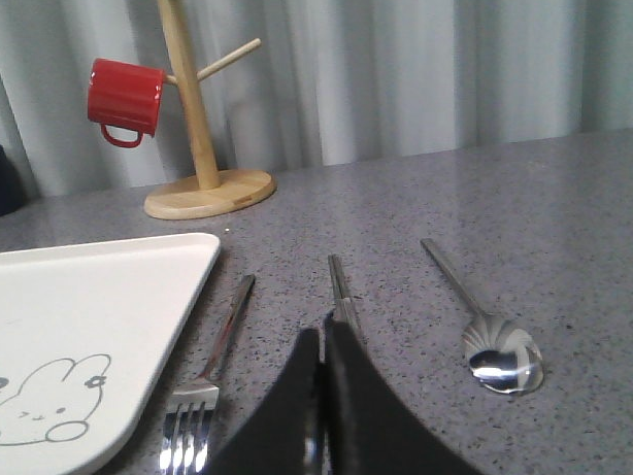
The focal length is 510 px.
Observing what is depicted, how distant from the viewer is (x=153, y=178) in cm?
68.0

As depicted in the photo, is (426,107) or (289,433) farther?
(426,107)

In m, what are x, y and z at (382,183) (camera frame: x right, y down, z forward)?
(0.074, -0.060, 0.563)

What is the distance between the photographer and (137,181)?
68.9cm

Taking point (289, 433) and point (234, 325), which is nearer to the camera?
point (289, 433)

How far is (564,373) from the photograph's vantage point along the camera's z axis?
0.251 metres

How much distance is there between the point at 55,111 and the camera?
0.659 meters

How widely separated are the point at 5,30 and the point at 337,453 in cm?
70.2

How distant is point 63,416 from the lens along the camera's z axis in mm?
263

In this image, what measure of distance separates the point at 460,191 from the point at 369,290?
0.690 ft

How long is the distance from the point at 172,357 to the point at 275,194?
0.297 m

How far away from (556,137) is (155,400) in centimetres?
58.4

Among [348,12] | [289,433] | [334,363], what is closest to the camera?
[289,433]

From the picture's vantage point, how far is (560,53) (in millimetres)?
606

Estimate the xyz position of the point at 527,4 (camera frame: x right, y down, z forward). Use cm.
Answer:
(24.5, -27.1, 58.9)

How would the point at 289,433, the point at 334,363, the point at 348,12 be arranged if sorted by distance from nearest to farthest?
the point at 289,433, the point at 334,363, the point at 348,12

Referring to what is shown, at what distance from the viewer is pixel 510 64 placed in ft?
2.039

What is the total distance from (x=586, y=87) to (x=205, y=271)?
0.537 m

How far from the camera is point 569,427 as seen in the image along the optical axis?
220 mm

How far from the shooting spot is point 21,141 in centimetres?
66.6

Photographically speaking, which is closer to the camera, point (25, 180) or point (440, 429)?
point (440, 429)

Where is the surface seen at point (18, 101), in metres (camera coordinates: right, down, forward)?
(-0.376, -0.172, 0.641)

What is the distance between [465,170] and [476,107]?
0.403 ft
